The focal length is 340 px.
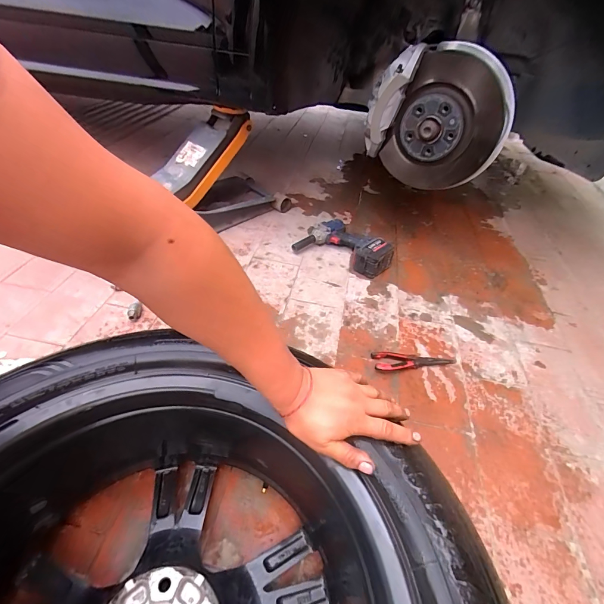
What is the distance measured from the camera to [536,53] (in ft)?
3.399

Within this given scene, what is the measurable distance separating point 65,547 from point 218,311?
51.4 cm

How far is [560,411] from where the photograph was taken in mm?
762

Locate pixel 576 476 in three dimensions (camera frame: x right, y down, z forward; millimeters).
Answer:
(532, 339, 655)

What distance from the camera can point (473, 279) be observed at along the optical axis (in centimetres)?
109.5

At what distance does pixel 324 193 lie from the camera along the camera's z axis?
1.479 metres

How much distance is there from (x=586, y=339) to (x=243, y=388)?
1020 millimetres

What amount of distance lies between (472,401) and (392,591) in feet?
1.743

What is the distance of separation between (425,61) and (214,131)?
2.082 ft

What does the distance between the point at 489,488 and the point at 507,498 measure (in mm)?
32

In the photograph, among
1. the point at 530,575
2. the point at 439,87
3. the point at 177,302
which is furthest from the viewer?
the point at 439,87

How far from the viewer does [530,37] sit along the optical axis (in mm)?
1006

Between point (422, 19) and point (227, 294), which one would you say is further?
point (422, 19)

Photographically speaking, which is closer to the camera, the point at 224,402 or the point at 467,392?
the point at 224,402

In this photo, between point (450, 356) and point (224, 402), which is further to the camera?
point (450, 356)

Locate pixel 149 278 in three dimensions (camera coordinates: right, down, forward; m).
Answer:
(-0.115, -0.018, 0.254)

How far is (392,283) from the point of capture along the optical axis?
1040 mm

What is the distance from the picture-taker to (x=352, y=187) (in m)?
1.532

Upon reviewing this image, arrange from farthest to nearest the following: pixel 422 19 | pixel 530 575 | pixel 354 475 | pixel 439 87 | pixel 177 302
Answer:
1. pixel 422 19
2. pixel 439 87
3. pixel 530 575
4. pixel 354 475
5. pixel 177 302

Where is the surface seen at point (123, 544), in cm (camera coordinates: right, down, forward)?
(-27.7, 37.5, 52.2)

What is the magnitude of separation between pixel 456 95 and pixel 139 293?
0.986m

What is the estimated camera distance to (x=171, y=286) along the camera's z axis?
26.5 centimetres

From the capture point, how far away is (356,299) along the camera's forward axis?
0.978 metres
